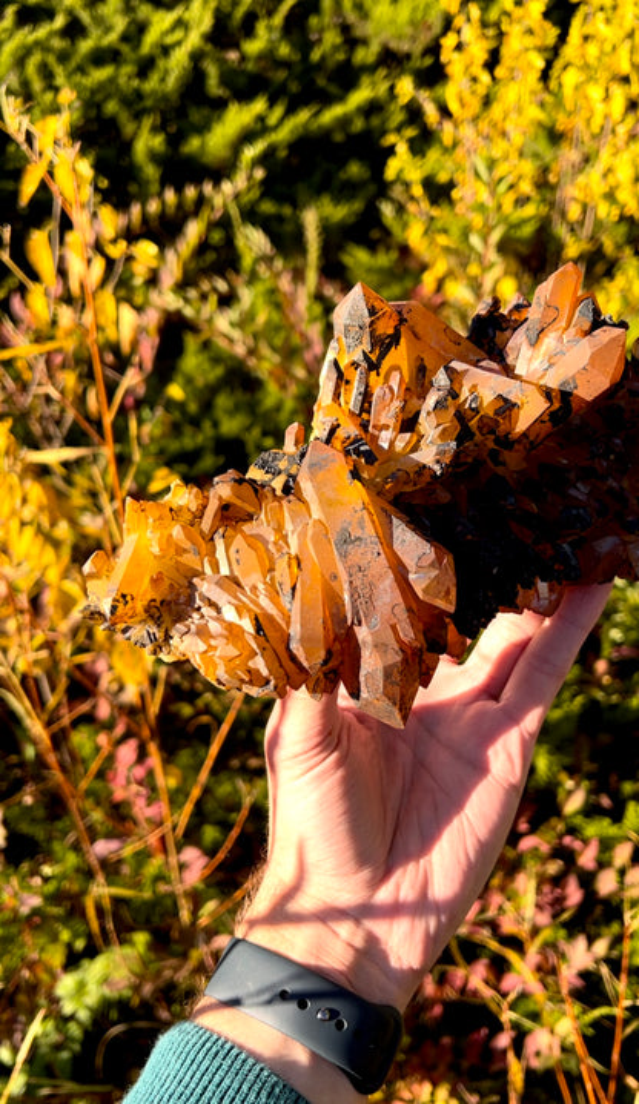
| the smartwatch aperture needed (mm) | 24 |
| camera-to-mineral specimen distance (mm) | 384 |
